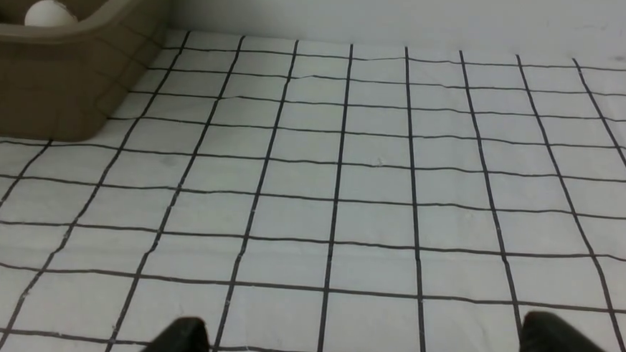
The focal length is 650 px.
what is distance of the surface at (202,56) to the camera
[A] 557 millimeters [B] 125 millimeters [C] 264 millimeters [D] 1178 millimeters
A
Estimate the true distance between the surface at (6,198) and the surface at (477,56).
[A] 382 millimeters [B] 730 millimeters
A
Let me know the depth of the surface at (480,140).
[A] 450 millimeters [B] 820 millimeters [C] 136 millimeters [D] 247 millimeters
A
Is it the case that the surface at (426,264) is closer to the camera than the surface at (477,56)?
[A] No [B] Yes
B
Between the surface at (590,316) and the surface at (6,198), which is at greater depth?
[A] the surface at (6,198) [B] the surface at (590,316)
A
